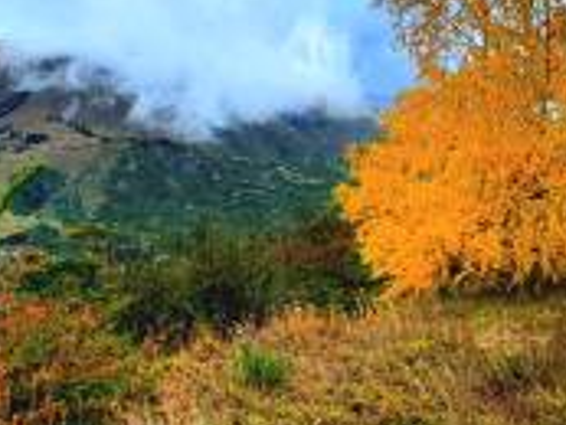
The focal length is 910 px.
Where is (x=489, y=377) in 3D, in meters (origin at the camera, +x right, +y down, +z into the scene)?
(1.66, 1.34, 7.93)

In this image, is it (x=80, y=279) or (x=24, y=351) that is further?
(x=80, y=279)

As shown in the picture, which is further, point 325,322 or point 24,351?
point 325,322

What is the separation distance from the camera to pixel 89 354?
7065 mm

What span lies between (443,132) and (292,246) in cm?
585

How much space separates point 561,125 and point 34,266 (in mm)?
6961

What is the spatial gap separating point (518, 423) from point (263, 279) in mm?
6078

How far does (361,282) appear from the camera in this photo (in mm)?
14578

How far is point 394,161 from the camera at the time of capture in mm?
11525

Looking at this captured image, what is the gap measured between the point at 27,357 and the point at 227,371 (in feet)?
7.34

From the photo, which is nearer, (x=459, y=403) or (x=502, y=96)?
(x=459, y=403)

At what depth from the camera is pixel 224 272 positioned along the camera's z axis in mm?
12465

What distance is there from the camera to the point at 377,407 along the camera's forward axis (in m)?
7.33

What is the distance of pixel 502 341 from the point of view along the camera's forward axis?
944 cm

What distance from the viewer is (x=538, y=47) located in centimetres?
1133

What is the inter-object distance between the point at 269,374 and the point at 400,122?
472cm

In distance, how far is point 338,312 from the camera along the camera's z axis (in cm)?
1155

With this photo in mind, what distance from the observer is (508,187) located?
455 inches

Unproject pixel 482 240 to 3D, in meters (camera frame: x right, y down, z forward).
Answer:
(2.35, 0.30, 11.46)

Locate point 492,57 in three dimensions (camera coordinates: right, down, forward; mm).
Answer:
(2442, -1875, 11094)

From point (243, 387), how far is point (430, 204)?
426cm
